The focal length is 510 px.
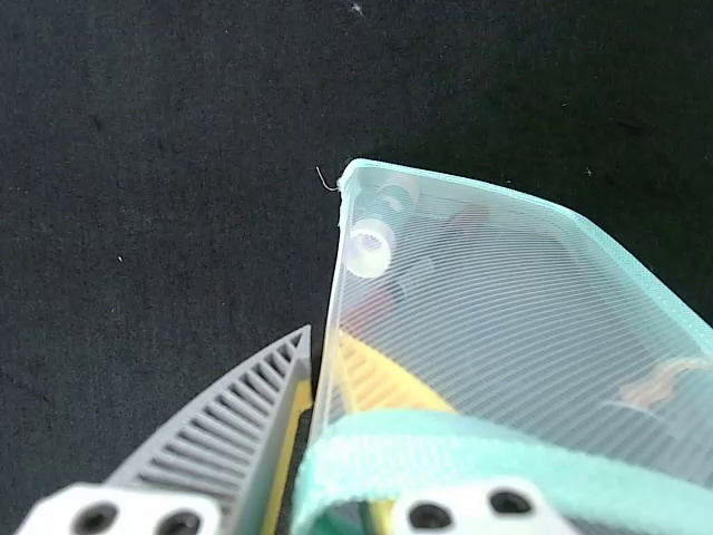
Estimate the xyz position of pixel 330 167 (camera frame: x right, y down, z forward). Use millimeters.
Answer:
(-7, -45, 246)

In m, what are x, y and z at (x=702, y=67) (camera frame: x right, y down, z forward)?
(0.171, -0.093, 0.241)

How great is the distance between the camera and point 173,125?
0.242 meters

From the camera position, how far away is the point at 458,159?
244 millimetres

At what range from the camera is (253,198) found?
9.76 inches

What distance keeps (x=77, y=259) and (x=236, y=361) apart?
94 millimetres

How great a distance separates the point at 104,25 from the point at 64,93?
1.45 inches

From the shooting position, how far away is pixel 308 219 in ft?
0.819

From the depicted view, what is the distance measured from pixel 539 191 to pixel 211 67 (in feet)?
0.547

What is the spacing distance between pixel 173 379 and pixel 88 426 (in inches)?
2.09

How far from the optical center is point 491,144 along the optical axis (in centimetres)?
24.2

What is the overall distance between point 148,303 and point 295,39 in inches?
5.79

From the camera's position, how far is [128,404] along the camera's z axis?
0.873ft

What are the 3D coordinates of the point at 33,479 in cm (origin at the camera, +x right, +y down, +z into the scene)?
(-16.8, 11.9, 27.4)

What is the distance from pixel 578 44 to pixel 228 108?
166mm

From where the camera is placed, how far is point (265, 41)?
23.5cm

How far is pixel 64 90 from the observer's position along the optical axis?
0.239m

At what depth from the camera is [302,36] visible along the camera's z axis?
234 millimetres
